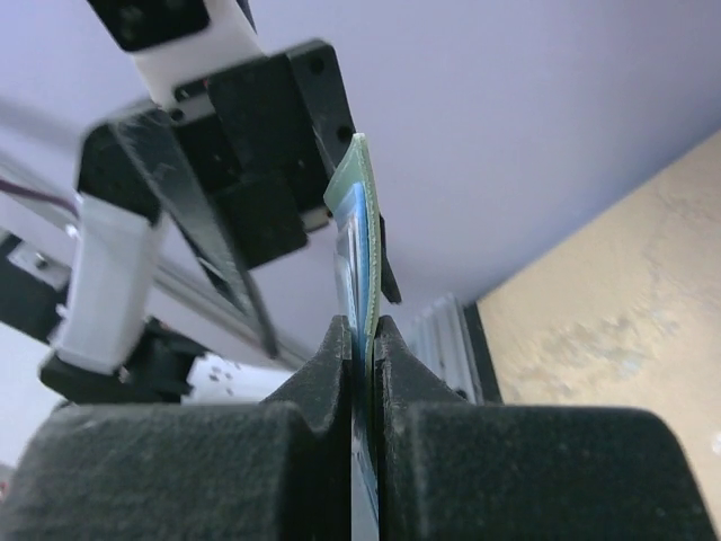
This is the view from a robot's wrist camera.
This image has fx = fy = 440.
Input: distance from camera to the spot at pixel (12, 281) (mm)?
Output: Depth: 1020 mm.
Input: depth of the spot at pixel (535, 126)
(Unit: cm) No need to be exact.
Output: Maybe 59 cm.
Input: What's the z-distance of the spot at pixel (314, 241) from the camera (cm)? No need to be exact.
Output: That's 70 cm.
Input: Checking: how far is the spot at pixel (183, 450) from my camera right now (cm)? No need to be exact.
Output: Looks like 3 cm.
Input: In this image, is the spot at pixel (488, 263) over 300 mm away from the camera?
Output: Yes.
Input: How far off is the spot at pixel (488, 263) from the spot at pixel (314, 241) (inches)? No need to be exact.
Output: Best guess: 11 in.
